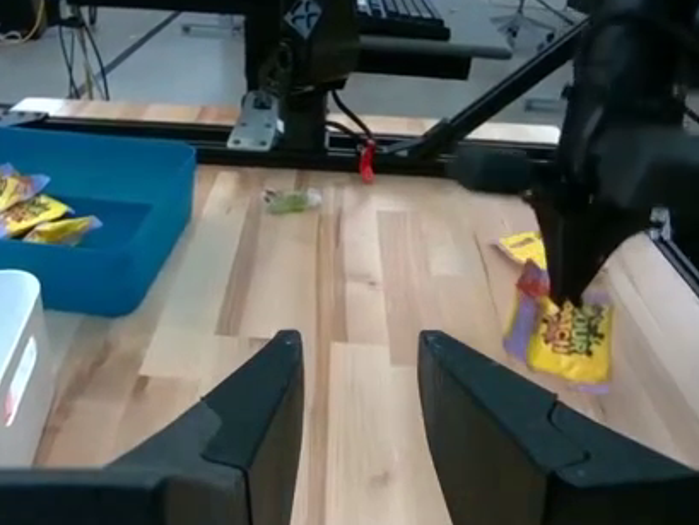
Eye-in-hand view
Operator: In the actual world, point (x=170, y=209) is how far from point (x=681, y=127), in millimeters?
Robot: about 370 millimeters
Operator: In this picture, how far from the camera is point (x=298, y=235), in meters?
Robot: about 0.528 meters
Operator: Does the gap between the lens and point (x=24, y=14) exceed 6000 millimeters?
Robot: no
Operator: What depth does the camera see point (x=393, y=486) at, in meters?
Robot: about 0.323 meters
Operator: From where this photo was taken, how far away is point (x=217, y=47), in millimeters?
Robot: about 3874 millimeters
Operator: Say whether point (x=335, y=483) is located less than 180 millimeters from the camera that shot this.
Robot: no
